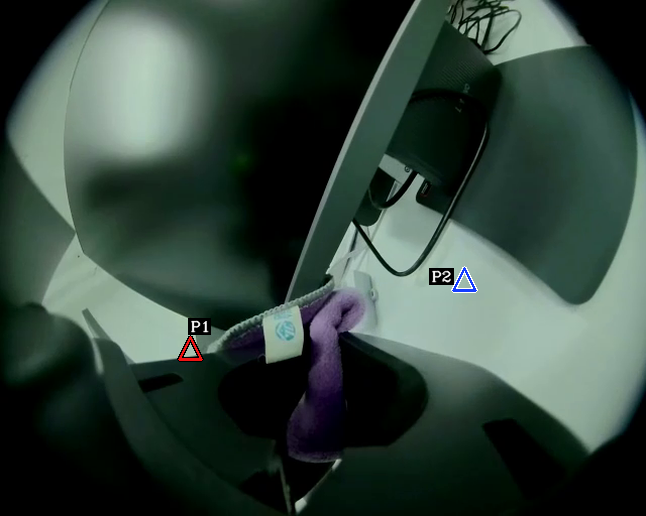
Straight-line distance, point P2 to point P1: 180 centimetres.
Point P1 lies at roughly 101 centimetres from the camera.
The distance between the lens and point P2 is 11 centimetres.
